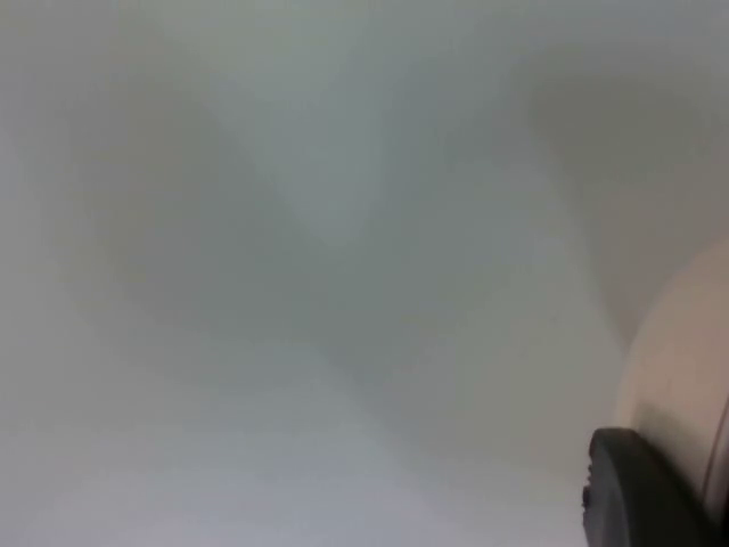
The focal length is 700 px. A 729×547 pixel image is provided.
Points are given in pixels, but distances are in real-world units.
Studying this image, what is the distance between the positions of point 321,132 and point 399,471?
10.4 cm

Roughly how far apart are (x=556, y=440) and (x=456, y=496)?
35 millimetres

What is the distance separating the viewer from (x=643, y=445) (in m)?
0.109

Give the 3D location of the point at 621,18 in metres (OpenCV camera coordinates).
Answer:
(0.073, -0.077, 0.205)

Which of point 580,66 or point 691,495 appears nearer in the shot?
point 691,495

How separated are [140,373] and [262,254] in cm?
5.1

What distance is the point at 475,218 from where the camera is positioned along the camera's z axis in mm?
206

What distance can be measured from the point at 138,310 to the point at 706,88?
0.589ft

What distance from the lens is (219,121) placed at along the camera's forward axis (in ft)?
0.666

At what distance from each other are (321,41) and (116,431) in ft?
0.426

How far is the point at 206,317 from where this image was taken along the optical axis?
0.206 meters

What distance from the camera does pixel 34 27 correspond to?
19.9 cm

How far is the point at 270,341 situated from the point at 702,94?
146 millimetres

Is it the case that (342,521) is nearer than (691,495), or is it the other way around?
(691,495)

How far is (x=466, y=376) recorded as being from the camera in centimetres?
21.0

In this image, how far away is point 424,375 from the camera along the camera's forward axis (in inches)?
8.26

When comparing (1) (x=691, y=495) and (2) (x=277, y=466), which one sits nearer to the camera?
(1) (x=691, y=495)

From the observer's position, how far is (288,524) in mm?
215

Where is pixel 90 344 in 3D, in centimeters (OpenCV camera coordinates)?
(-8.2, 1.7, 20.8)

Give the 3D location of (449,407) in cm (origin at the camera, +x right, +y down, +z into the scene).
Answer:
(2.4, 3.7, 21.1)

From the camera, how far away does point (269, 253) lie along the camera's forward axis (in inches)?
8.03
